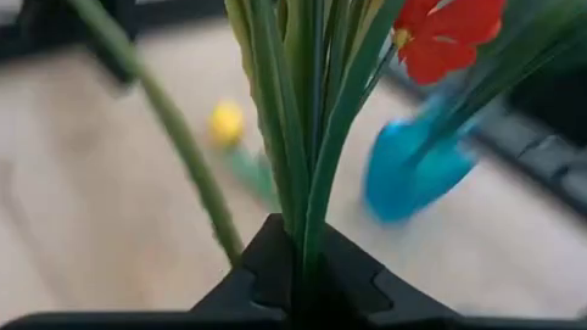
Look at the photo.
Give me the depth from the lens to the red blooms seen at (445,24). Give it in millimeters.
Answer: 100
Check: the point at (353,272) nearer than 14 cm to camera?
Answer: Yes.
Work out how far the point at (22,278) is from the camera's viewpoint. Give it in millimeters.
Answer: 270
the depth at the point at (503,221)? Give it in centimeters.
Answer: 45.0
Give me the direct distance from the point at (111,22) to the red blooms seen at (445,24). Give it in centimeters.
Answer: 22.4
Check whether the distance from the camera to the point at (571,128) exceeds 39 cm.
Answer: Yes.
